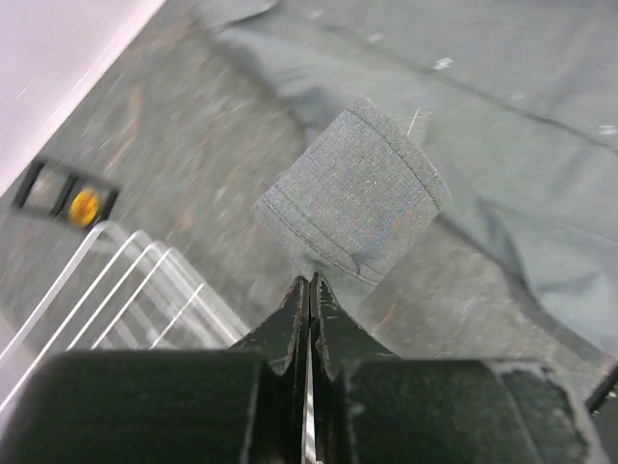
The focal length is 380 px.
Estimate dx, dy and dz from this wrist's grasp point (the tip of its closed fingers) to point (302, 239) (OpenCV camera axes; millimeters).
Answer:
(-3, -16, 13)

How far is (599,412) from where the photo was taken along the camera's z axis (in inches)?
13.09

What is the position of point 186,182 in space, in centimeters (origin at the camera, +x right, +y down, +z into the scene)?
(-16.2, -6.5, 47.9)

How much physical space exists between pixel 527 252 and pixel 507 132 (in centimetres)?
12.7

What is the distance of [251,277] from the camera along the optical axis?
0.43 metres

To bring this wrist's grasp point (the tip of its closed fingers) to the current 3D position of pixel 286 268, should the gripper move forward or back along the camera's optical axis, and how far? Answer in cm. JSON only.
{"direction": "forward", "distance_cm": 27.9}

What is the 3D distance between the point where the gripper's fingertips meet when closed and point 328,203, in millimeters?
35

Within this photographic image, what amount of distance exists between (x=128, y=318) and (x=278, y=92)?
1.097 ft

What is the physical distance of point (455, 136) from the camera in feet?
1.34

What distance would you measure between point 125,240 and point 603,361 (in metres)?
0.54

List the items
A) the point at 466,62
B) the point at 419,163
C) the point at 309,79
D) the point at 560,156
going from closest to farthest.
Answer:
the point at 419,163 < the point at 560,156 < the point at 466,62 < the point at 309,79

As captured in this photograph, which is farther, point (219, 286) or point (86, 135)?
point (86, 135)

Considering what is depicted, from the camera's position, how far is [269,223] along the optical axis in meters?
0.16

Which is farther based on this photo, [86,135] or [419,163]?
[86,135]

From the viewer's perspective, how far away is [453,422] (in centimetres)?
3.1

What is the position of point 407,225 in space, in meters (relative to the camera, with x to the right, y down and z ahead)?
(0.040, -0.003, 0.166)

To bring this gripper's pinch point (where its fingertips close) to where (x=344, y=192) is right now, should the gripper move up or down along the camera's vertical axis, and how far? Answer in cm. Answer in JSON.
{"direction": "up", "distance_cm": 3.6}

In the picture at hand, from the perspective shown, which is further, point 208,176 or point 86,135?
point 86,135

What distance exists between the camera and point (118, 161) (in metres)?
0.51

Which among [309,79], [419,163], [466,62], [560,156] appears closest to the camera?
[419,163]

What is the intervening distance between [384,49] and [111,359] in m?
0.48

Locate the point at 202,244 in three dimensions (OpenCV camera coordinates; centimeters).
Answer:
(-13.6, 1.3, 45.8)

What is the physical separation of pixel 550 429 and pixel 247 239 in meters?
0.42

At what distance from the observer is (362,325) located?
39.7 cm

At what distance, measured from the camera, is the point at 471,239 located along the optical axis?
0.38 metres

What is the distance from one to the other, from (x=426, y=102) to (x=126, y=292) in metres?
0.42

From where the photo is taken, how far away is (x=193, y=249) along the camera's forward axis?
0.46 m
